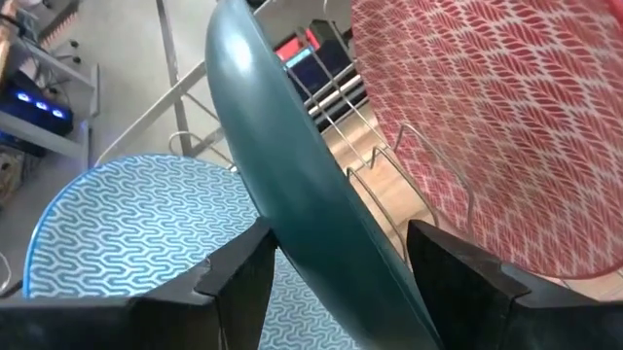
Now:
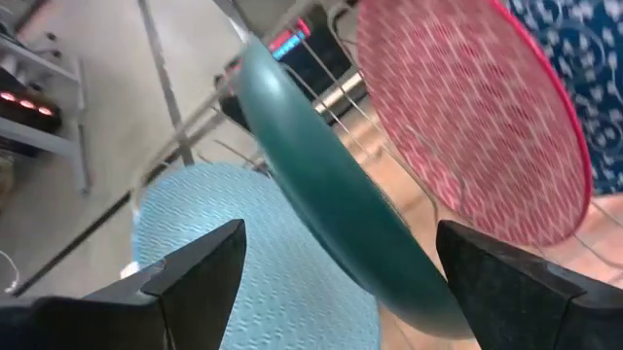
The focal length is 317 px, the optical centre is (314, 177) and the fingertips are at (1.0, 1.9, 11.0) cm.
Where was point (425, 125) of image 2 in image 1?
[430, 127]
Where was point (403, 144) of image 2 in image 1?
[402, 149]
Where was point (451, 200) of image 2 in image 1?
[456, 217]
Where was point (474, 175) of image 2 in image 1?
[486, 191]
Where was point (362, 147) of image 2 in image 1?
[357, 153]
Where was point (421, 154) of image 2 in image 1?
[423, 161]
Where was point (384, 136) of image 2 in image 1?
[383, 141]
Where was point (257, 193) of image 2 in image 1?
[231, 196]
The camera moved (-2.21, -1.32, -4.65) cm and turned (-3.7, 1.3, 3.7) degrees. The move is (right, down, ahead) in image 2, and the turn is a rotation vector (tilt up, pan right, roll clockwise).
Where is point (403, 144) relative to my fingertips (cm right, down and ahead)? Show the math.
Match in image 1: (402, 149)
Lens distortion: small
With the camera's turn undone = (402, 149) rotated by (3.7, -1.3, -3.7) degrees = (392, 123)
Disparity in y = 123 − 144 = -21 px
Pixels from centre = 123 − 177 = -54 px
Depth = (focal length × move down − pixels from centre × move ahead) ÷ disparity = (317 × (-1.32) − (-54) × (-4.65)) ÷ (-21) = (-418.44 − 251.1) ÷ (-21) = -669.54 ÷ (-21) = 31.9 cm
Right of the camera = (x − centre x) × depth ÷ focal length = (403 − 314) × 31.9 ÷ 317 = 9.0 cm
Down from the camera = (y − centre y) × depth ÷ focal length = (144 − 177) × 31.9 ÷ 317 = -3.3 cm
From the fingertips = (right, down, depth) − fingertips = (9.0, -3.3, 31.9) − (1.0, 1.9, 11.0) = (8.0, -5.2, 20.9) cm
Would the fingertips close on that exact spot? no
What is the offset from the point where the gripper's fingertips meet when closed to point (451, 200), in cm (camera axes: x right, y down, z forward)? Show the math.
Match in image 1: (456, 217)
Lens distortion: small
With the camera's turn undone = (456, 217) rotated by (3.7, -1.3, -3.7) degrees = (448, 187)
Disparity in y = 187 − 200 = -13 px
Pixels from centre = 187 − 177 = 10 px
Depth = (focal length × move down − pixels from centre × move ahead) ÷ disparity = (317 × (-1.32) − 10 × (-4.65)) ÷ (-13) = (-418.44 − (-46.5)) ÷ (-13) = -371.94 ÷ (-13) = 28.6 cm
Right of the camera = (x − centre x) × depth ÷ focal length = (451 − 314) × 28.6 ÷ 317 = 12.4 cm
Down from the camera = (y − centre y) × depth ÷ focal length = (200 − 177) × 28.6 ÷ 317 = 2.1 cm
From the fingertips = (right, down, depth) − fingertips = (12.4, 2.1, 28.6) − (1.0, 1.9, 11.0) = (11.4, 0.2, 17.6) cm
Would the fingertips close on that exact spot? no
